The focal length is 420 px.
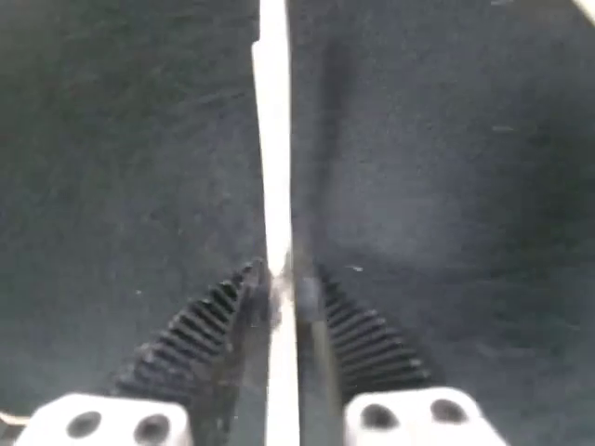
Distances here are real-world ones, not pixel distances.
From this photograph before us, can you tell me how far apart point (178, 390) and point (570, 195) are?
124mm

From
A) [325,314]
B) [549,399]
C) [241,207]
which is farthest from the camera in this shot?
[549,399]

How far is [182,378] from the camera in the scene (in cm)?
8.7

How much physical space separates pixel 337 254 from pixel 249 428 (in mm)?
86

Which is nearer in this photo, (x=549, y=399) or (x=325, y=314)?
(x=325, y=314)

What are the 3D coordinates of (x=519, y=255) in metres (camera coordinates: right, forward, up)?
(0.074, 0.139, -0.013)

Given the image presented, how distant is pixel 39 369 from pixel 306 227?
0.121 metres

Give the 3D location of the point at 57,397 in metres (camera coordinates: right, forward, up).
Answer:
(-0.095, 0.171, -0.073)

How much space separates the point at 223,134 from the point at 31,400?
5.53 inches

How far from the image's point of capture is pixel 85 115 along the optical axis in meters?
0.123

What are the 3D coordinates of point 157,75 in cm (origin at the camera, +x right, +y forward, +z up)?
(-3.7, 11.8, 3.9)

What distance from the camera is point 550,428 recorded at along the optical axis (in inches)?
6.75

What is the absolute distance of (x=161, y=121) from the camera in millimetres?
123

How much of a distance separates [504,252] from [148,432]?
117mm

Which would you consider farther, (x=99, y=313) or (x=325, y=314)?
(x=99, y=313)

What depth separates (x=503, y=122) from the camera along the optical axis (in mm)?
121

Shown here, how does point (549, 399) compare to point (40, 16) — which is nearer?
point (40, 16)

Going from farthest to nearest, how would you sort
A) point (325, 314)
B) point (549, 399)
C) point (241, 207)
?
point (549, 399), point (241, 207), point (325, 314)

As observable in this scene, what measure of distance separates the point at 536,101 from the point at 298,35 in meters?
0.069

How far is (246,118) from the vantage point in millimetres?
122

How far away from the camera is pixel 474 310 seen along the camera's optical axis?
148 mm

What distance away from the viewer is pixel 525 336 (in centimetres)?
15.2

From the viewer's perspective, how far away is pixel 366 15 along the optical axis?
111 millimetres
